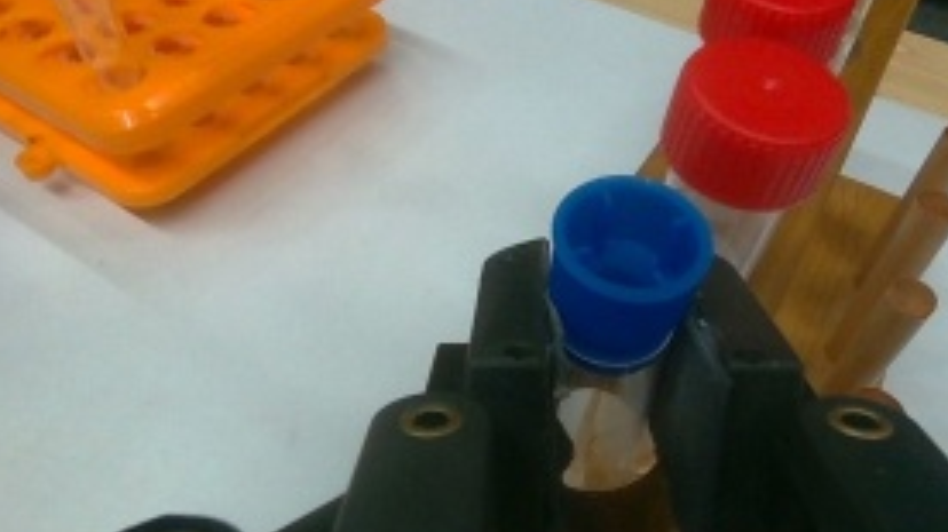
With the gripper fingers opening to 40 millimetres, is the blue screw cap seen at (633, 235) too wide to fit between them?

Nope

The camera is staying still. Which way should the blue screw cap seen at (633, 235) move so it's centred from side to side in the photo?

Left

